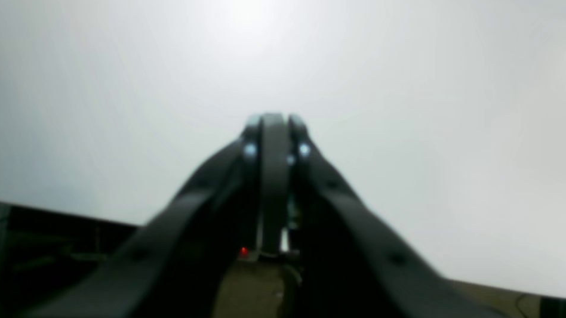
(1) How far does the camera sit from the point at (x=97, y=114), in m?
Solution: Estimated at 0.169 metres.
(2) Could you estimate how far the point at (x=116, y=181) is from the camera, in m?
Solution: 0.168 metres or so.
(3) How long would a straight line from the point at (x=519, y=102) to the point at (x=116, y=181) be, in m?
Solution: Looks like 0.234 metres.
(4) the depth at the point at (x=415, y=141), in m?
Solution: That's 0.188 metres.
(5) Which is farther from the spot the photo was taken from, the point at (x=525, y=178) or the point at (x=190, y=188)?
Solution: The point at (x=525, y=178) is further.
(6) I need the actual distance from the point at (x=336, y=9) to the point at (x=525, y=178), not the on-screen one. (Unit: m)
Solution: It's about 0.148 metres.
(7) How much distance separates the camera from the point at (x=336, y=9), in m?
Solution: 0.187 metres, roughly.
